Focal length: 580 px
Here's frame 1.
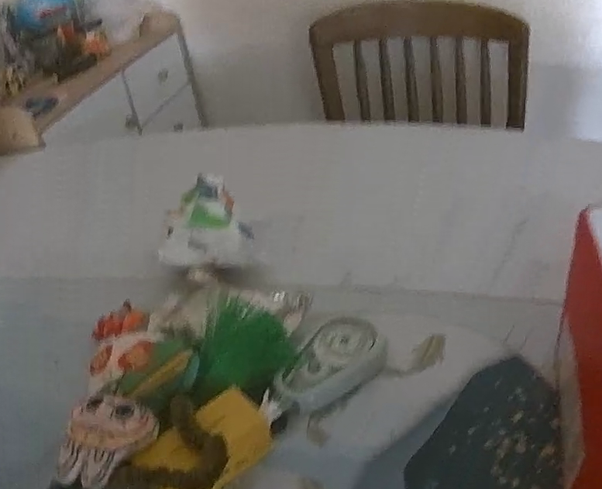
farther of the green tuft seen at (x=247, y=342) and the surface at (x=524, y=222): the surface at (x=524, y=222)
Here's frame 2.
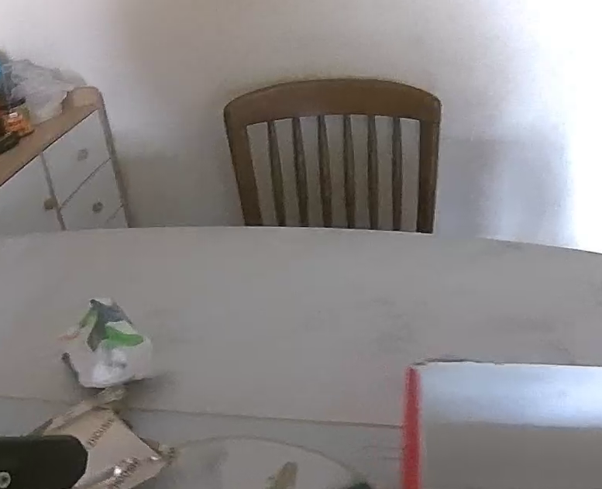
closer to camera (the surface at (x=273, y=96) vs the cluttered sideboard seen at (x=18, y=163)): the cluttered sideboard seen at (x=18, y=163)
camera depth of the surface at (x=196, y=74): 1.291 m
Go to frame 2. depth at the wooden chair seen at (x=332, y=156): 1.295 m
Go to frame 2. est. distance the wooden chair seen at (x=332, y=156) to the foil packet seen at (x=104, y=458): 1.014 m
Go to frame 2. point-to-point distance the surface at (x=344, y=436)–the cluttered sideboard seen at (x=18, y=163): 0.876 m
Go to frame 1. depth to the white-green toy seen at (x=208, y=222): 0.408 m
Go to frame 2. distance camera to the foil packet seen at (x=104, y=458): 0.366 m
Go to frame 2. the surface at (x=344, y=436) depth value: 0.411 m
